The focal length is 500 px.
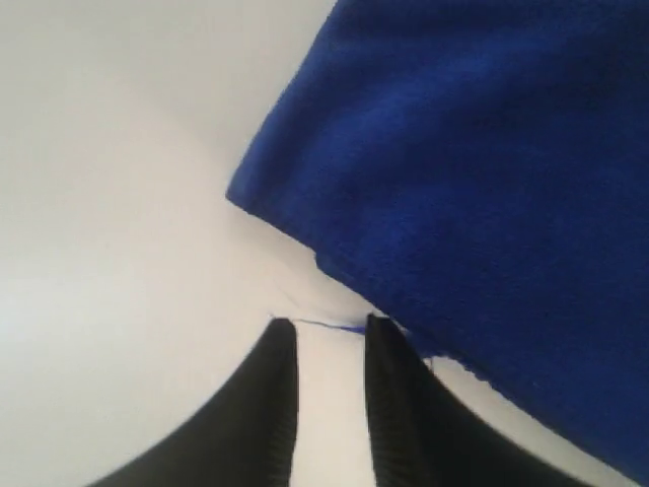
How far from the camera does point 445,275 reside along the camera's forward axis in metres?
0.169

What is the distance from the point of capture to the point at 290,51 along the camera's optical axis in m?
0.203

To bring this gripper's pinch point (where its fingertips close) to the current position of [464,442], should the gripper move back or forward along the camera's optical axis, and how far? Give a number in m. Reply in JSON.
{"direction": "back", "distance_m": 0.051}

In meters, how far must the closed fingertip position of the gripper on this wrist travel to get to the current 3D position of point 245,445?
0.053

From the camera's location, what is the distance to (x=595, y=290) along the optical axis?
0.156 metres

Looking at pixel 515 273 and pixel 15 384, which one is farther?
pixel 15 384

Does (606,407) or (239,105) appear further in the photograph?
(239,105)

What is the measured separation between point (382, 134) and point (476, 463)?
0.129m

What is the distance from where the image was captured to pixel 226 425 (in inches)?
2.89

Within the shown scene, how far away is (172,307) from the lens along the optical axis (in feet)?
0.677

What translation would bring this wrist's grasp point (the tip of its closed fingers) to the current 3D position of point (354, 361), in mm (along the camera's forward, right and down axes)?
(66, 10, 20)

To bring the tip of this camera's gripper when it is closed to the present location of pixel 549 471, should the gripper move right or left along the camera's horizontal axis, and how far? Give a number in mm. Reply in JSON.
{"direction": "right", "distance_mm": 26}

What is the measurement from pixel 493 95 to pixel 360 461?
0.136m

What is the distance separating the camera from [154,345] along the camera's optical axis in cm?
20.7

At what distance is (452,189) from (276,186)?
6.4cm

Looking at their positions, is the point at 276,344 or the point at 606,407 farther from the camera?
the point at 606,407

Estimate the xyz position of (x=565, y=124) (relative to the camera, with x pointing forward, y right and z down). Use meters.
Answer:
(0.163, 0.078, -0.031)

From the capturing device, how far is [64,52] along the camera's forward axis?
236 mm

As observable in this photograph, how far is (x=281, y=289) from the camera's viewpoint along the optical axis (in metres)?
0.195

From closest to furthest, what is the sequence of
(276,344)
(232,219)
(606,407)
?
(276,344) → (606,407) → (232,219)

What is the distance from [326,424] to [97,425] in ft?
0.322

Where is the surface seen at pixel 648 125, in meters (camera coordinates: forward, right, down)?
(0.156, 0.101, -0.030)

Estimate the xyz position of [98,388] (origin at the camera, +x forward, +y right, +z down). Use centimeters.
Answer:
(21.1, -9.4, 7.0)

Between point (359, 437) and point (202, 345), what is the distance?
0.232ft

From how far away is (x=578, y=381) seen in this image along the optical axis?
6.10 inches

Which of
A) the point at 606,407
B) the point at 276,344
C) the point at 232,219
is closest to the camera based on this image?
the point at 276,344

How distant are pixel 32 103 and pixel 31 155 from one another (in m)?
0.025
